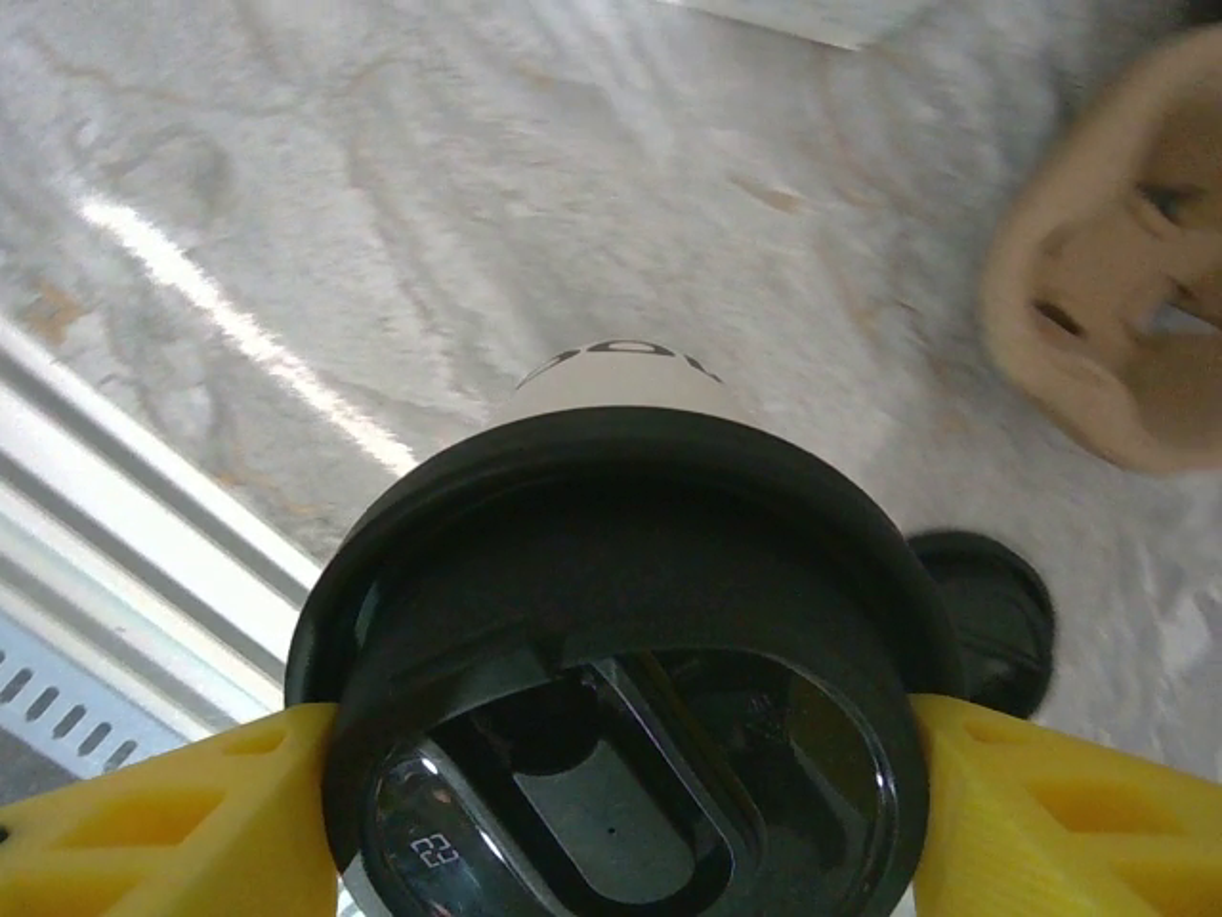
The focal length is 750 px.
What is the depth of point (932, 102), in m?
0.23
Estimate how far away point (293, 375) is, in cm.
24.6
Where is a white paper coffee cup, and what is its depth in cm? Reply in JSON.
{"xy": [611, 373], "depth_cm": 13.0}
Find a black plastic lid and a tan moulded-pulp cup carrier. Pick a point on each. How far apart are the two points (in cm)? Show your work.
Black plastic lid: pixel (621, 709), depth ≈ 7.7 cm
Tan moulded-pulp cup carrier: pixel (1117, 287), depth ≈ 23.7 cm
Offset across the image ≈ 18.0 cm
Depth offset = 23.7 − 7.7 = 16.0 cm
Straight-line distance = √(offset across the image² + depth offset²) = √(18.0² + 16.0²) = 24.1 cm
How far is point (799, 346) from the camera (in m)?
0.25
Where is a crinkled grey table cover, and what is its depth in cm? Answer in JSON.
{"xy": [480, 213], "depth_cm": 23.6}
